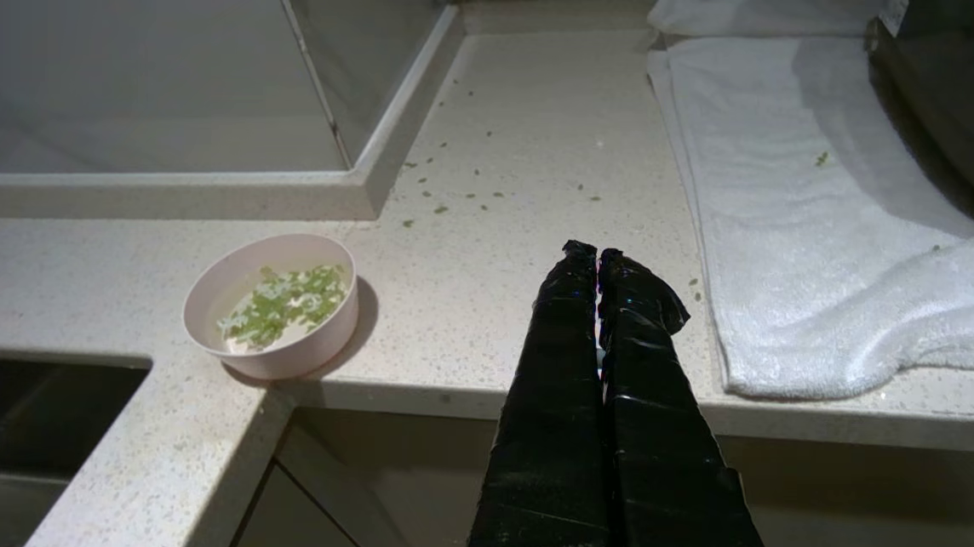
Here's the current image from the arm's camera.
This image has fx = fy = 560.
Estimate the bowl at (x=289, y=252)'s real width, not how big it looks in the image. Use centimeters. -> 12.1 cm
